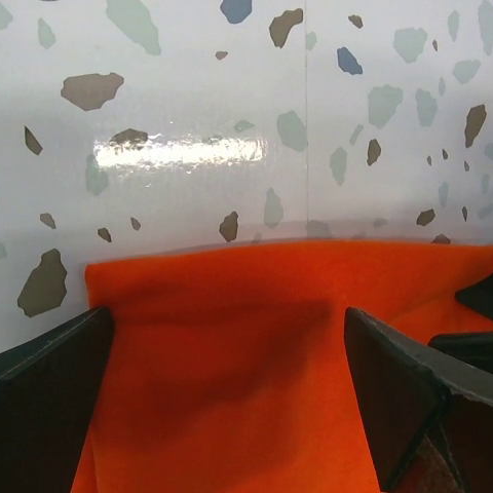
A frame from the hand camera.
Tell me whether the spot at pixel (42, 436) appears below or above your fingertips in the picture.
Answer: below
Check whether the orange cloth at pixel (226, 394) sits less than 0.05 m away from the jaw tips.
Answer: yes
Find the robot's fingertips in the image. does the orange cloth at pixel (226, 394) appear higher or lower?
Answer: lower
